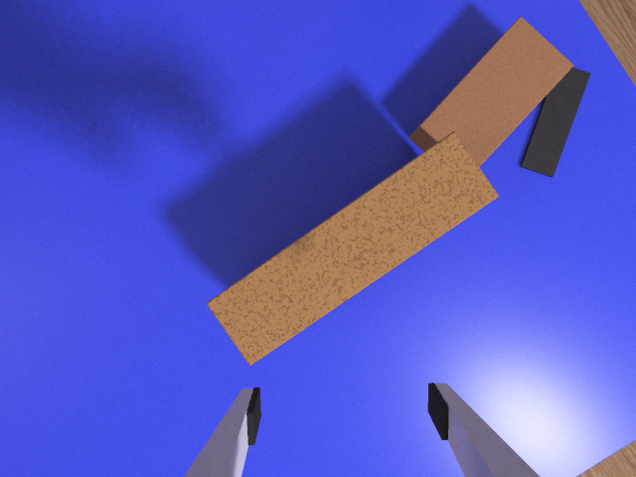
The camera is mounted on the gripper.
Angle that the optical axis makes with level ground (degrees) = 87
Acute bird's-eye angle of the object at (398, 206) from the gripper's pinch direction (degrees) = 33
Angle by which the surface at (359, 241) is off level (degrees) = 0
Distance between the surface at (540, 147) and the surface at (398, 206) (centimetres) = 17.3
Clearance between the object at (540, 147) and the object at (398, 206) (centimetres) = 6.5
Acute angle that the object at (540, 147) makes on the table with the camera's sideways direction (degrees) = 71
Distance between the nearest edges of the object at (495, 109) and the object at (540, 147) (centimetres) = 0.4
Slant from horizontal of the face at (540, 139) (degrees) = 0
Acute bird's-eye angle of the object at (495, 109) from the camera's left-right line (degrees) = 47
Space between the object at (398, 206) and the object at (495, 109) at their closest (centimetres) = 0.5
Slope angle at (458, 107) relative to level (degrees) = 0
